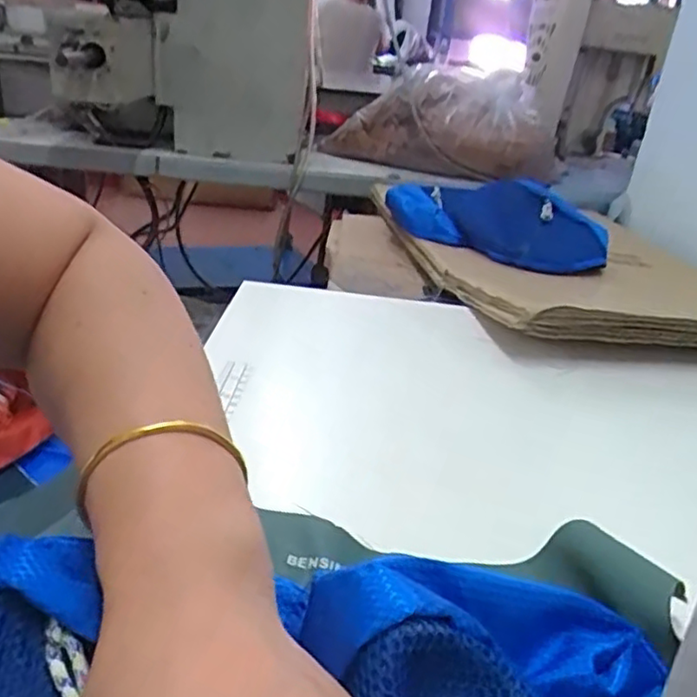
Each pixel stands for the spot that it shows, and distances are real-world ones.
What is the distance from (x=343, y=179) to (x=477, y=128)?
27.1cm

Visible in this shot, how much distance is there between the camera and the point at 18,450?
0.769m

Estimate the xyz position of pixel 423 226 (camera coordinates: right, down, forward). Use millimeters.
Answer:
(99, -161, 886)

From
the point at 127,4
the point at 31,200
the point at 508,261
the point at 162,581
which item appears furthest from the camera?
the point at 127,4

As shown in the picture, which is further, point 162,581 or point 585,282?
point 585,282

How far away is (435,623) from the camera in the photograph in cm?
20.9

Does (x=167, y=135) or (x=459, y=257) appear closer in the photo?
(x=459, y=257)

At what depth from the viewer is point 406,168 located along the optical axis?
4.189ft

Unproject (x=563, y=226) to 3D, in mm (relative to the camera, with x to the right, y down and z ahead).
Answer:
(283, -161, 886)

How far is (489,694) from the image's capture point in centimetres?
20.6

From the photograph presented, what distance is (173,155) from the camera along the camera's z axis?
1.162m

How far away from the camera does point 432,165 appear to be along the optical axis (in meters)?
1.272

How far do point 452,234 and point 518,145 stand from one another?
19.07 inches

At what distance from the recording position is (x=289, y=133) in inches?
48.21

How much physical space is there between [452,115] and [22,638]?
1127 mm

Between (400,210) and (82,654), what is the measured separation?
0.738 m

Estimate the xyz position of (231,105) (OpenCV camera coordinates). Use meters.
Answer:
(-0.220, -0.458, 1.266)

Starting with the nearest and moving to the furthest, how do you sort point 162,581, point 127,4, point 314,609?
point 162,581 → point 314,609 → point 127,4

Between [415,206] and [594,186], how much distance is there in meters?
0.716

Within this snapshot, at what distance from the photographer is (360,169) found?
1.269 m

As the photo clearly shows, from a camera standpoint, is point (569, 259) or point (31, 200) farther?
point (569, 259)

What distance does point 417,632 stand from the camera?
0.676 ft

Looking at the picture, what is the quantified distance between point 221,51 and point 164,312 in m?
1.086
